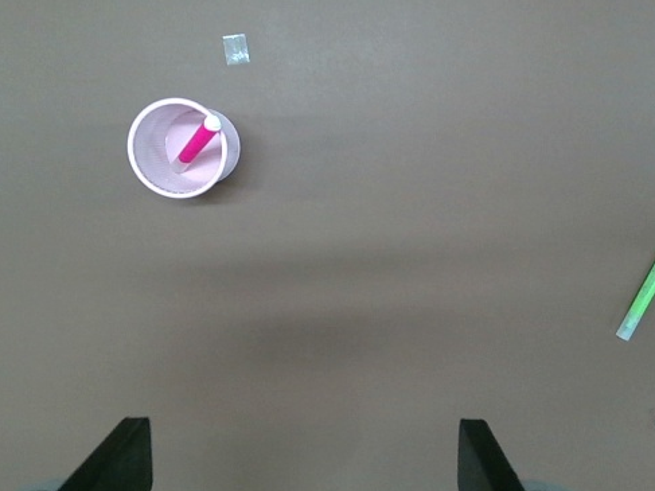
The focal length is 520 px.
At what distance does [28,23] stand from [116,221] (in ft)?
0.731

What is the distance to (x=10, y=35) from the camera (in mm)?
544

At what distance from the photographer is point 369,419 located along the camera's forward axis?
25.16 inches

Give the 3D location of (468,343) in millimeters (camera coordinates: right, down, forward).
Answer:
(168, 117, 619)

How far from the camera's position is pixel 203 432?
0.642m

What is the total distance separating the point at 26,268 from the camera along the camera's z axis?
59.7 centimetres

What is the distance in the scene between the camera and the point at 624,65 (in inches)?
21.76

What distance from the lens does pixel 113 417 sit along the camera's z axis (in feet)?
2.086

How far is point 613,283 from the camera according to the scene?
23.79 inches

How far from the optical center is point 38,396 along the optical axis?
2.068 feet

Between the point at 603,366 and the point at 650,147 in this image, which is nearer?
the point at 650,147

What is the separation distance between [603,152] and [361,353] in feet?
1.178

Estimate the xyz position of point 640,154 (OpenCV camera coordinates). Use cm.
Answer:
(35.4, -10.3, 57.3)

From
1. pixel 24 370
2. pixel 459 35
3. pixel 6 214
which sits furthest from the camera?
pixel 24 370

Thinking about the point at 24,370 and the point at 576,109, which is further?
the point at 24,370

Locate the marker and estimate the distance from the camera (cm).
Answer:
[197, 144], 51.0 cm

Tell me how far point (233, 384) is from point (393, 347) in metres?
0.196

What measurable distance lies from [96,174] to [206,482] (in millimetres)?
395
